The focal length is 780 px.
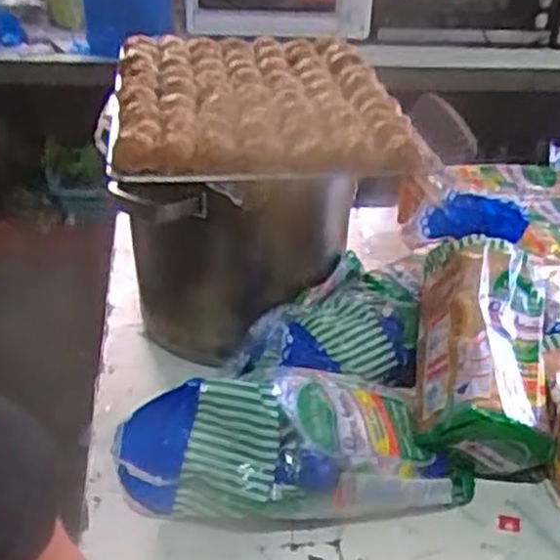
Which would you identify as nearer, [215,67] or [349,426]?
[349,426]

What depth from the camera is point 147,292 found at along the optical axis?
0.926 meters

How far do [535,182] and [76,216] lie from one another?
63.81 inches

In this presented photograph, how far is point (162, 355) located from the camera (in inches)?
41.25

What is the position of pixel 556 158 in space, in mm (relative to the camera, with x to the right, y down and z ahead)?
(498, -216, 1427)

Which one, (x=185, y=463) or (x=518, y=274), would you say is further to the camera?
(x=518, y=274)

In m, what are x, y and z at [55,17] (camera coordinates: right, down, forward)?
(-0.659, -0.765, 2.431)

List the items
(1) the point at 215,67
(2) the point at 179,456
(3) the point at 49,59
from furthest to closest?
(3) the point at 49,59 > (1) the point at 215,67 > (2) the point at 179,456

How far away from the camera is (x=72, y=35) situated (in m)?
2.365

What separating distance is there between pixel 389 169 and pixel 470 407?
0.258 meters

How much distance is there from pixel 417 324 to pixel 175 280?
285 millimetres

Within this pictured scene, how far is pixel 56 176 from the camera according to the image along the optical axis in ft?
8.336

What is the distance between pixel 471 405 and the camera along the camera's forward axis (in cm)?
78.6

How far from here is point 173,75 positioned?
0.983m

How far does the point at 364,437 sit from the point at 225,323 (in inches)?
8.10

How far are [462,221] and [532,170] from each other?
46.9 cm

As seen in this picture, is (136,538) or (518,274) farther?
(518,274)

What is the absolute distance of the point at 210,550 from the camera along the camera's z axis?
0.745 m

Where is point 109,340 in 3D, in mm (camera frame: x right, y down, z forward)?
(-228, 82, 1058)

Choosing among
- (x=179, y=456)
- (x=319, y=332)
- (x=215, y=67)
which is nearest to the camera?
(x=179, y=456)

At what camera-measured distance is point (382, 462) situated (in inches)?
29.89

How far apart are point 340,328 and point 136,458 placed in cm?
28.4

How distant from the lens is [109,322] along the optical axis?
1.102 meters
